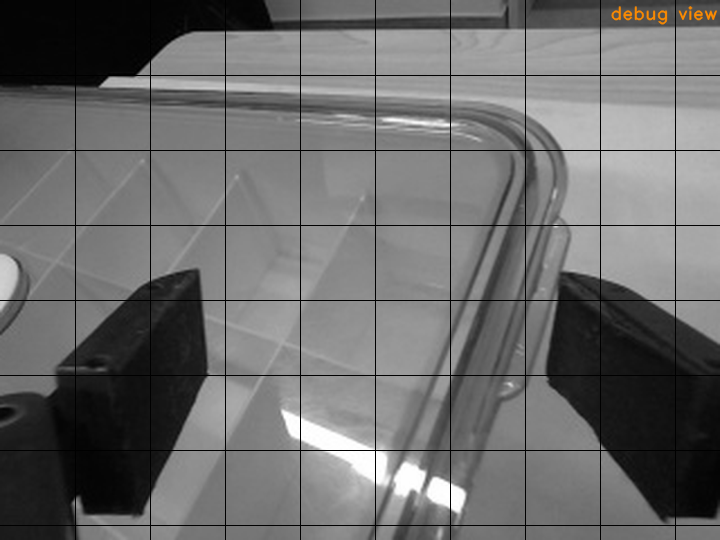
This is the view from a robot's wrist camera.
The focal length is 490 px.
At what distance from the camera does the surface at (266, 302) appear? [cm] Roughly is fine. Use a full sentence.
The surface at (266, 302) has a depth from the camera of 21 cm.
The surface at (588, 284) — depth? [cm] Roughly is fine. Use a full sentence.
The camera sees the surface at (588, 284) at a depth of 9 cm.
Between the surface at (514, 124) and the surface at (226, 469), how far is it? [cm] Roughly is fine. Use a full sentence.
Between the surface at (226, 469) and the surface at (514, 124), the distance is 12 cm.
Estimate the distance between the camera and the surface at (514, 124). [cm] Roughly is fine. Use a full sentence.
The surface at (514, 124) appears at a camera distance of 13 cm.
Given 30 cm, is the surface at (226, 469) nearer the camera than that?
Yes.
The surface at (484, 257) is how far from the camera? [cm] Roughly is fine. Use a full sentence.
The distance between the lens and the surface at (484, 257) is 12 cm.
